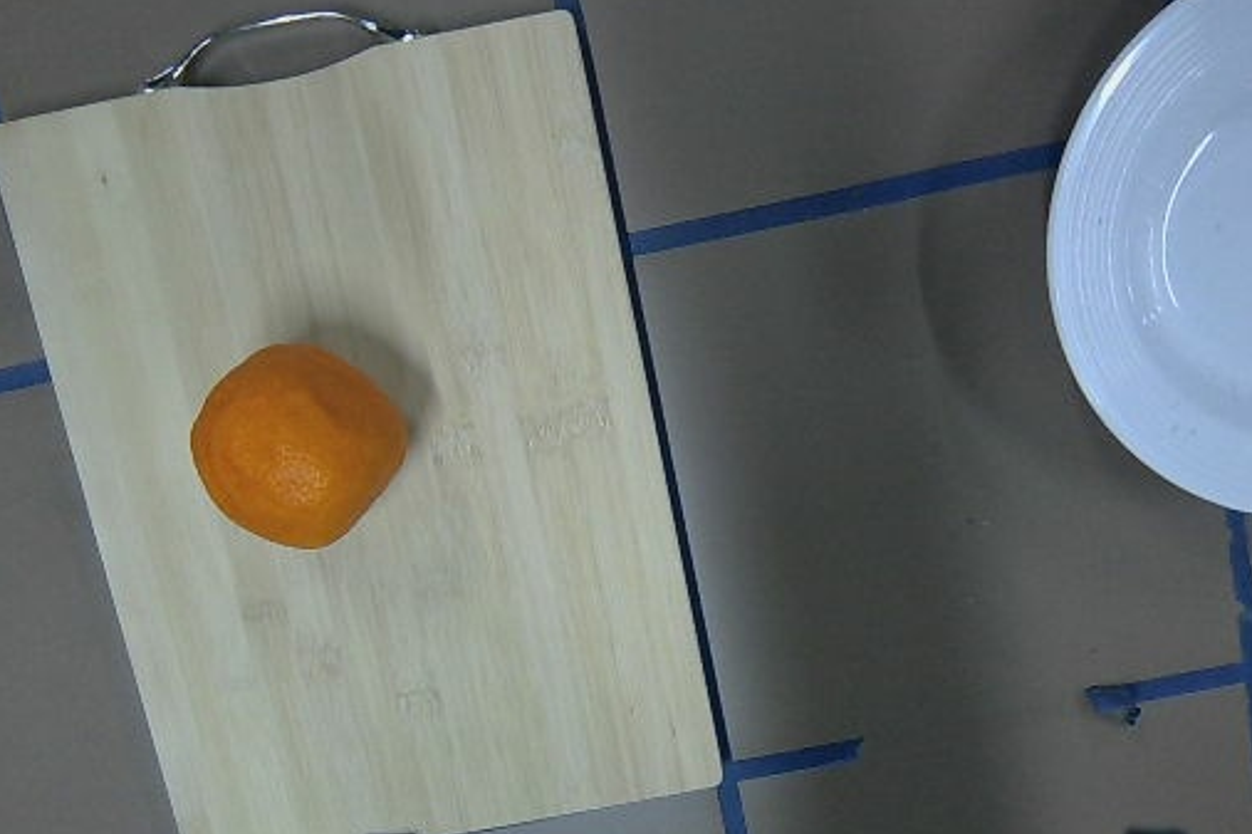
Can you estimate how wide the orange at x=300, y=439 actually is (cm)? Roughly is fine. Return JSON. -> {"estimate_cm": 7}
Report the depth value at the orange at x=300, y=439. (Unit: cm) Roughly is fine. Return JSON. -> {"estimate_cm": 42}
